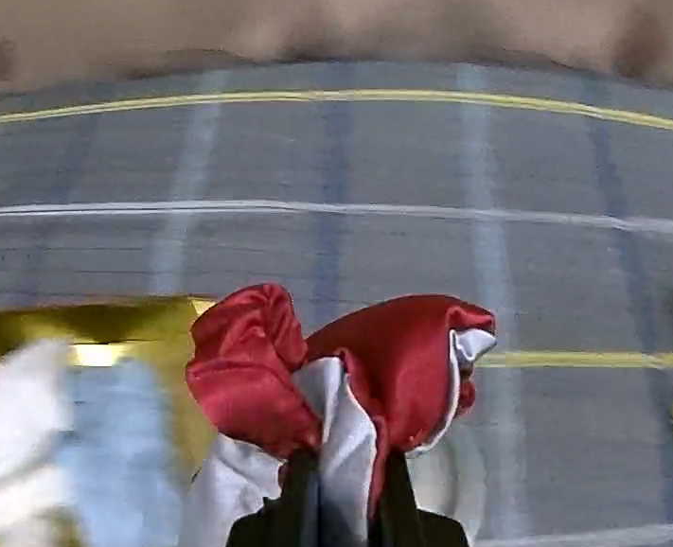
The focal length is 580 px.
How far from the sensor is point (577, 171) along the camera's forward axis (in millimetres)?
412

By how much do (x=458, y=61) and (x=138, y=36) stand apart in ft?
0.88

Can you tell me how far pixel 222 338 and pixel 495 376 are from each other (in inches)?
9.54

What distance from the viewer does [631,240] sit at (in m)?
0.38

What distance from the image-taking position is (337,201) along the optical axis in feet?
1.30

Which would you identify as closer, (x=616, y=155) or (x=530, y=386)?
(x=530, y=386)

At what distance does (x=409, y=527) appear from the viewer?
85mm

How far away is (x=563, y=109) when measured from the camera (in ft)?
1.44

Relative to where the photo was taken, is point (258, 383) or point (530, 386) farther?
point (530, 386)

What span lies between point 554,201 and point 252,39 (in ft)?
0.89

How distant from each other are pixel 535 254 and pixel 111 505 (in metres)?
0.30

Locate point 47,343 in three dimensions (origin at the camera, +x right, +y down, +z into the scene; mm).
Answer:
(-155, 36, 283)

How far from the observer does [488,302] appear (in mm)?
354

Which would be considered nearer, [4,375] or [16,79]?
[4,375]

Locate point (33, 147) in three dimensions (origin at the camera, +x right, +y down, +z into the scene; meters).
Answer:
(-0.257, -0.110, 0.439)

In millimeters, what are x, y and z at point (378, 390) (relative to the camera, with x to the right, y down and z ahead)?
(8, 23, 111)

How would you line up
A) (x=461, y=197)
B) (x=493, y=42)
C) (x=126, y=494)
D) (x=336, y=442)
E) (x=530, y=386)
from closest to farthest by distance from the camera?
(x=336, y=442) < (x=126, y=494) < (x=530, y=386) < (x=461, y=197) < (x=493, y=42)

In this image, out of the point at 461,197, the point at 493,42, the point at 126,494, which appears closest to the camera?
the point at 126,494

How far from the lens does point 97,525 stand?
0.25m

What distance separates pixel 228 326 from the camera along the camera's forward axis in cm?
12.1

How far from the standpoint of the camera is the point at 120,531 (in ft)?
0.81

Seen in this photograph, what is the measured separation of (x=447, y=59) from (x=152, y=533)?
0.41 meters

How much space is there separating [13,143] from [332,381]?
1.496 ft
